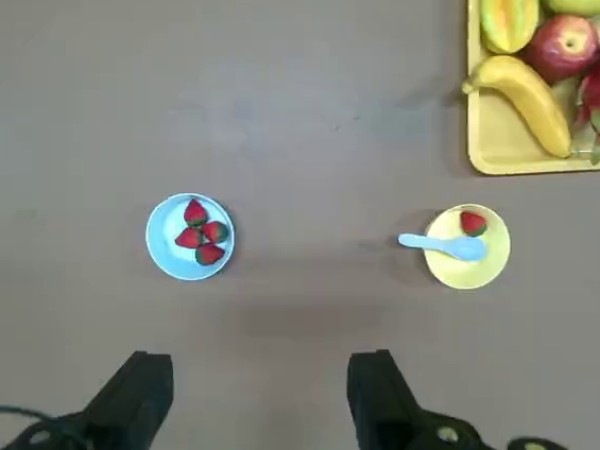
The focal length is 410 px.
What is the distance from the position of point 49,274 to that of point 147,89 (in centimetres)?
31.1

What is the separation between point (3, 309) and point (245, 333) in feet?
1.216

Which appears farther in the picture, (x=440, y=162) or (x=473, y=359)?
(x=473, y=359)

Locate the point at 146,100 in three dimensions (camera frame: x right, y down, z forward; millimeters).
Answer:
(-218, -176, 575)

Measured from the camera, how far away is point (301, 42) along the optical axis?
22.56 inches

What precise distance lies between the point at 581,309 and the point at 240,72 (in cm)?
62.5

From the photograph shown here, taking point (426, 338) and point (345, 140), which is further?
point (426, 338)

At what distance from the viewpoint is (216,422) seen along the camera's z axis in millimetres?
641

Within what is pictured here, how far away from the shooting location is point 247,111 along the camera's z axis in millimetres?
582

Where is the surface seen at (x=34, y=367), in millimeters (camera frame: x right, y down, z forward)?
(-413, 223, 621)

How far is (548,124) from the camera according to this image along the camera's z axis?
0.558 m

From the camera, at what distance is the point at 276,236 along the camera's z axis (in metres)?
0.606

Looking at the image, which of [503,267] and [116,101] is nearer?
[116,101]

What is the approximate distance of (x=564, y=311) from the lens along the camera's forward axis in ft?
2.090

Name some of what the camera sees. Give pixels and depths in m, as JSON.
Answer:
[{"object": "single red strawberry", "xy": [473, 222], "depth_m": 0.584}, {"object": "blue bowl", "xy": [164, 234], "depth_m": 0.580}, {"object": "spoon", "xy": [461, 249], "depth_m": 0.586}]

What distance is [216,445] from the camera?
2.120ft

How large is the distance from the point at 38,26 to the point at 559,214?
0.794 m

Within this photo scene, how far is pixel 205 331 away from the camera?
2.037ft
